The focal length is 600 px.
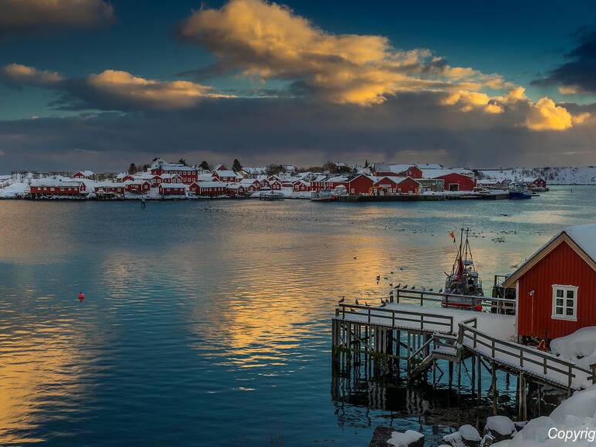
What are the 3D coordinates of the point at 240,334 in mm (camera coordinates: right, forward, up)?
(-3446, 35928, -6589)

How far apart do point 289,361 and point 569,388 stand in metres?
14.2

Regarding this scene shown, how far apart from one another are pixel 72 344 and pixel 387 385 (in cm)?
1750

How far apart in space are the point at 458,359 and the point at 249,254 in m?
48.2

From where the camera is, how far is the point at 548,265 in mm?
25497

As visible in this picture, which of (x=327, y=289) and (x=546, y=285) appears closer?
(x=546, y=285)

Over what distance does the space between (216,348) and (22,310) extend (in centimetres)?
1704

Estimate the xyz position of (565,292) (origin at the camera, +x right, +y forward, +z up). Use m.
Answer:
(11.08, 25.04, -2.88)

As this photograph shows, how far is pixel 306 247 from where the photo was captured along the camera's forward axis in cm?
7750

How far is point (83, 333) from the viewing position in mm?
35965

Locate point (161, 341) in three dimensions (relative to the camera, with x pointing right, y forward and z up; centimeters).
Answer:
(-775, 3410, -670)

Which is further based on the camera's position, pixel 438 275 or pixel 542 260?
pixel 438 275

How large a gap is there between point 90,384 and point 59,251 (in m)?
50.6

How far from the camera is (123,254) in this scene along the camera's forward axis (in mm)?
71632

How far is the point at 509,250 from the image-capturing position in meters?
74.8

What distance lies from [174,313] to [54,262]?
29.2 m

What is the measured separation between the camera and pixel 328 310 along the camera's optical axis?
137ft

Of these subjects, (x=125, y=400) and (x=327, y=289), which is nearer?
(x=125, y=400)

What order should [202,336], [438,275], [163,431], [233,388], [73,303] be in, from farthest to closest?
[438,275] → [73,303] → [202,336] → [233,388] → [163,431]

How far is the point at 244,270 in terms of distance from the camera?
196 ft

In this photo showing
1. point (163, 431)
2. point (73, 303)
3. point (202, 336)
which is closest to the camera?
point (163, 431)

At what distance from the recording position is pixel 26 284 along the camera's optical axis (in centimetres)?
5169

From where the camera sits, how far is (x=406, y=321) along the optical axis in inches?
1169
